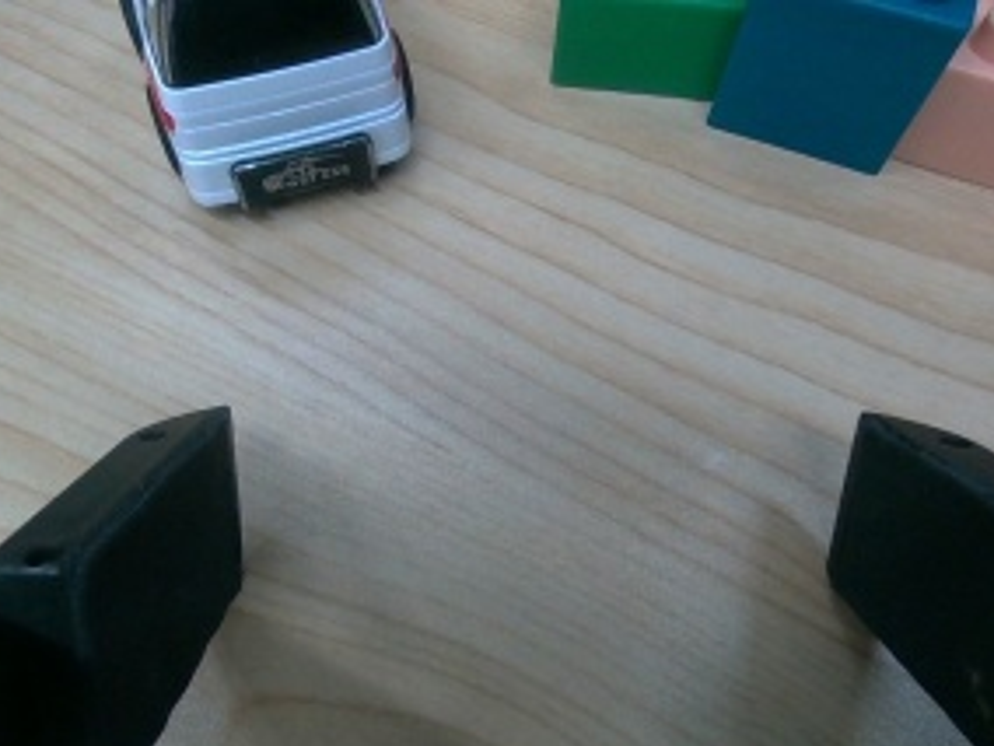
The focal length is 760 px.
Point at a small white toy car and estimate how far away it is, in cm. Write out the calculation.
Location: (278, 75)
Edge pixels: (152, 105), (411, 105)
Span in pixels = 411 - 152 = 259 px
True span ≈ 3.9 cm
Depth = focal length · true span / span in pixels = 760 · 3.9 / 259 = 11.4 cm
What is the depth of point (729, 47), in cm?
13.3
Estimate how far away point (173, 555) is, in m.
0.073
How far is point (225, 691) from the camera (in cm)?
9.4
